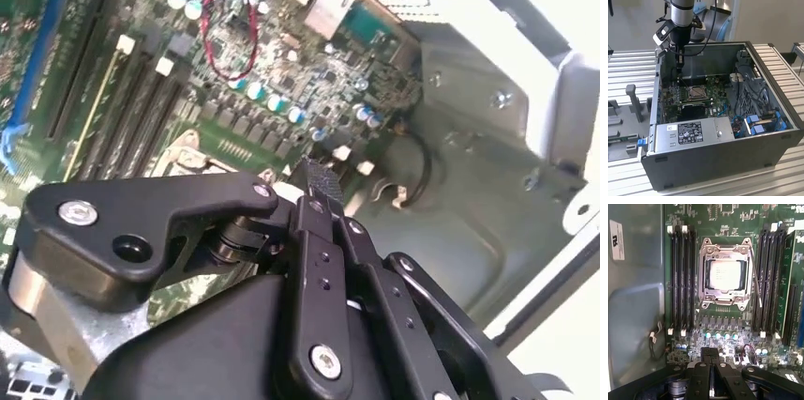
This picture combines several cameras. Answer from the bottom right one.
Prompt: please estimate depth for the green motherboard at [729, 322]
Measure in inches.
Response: about 9.8 in

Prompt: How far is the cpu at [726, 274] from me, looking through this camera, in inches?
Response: about 9.1 in

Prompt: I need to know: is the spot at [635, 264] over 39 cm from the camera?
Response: nope

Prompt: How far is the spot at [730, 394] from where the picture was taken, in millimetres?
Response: about 79 mm

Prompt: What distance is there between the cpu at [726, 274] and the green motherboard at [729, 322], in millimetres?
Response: about 72 mm

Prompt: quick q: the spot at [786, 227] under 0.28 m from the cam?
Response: yep

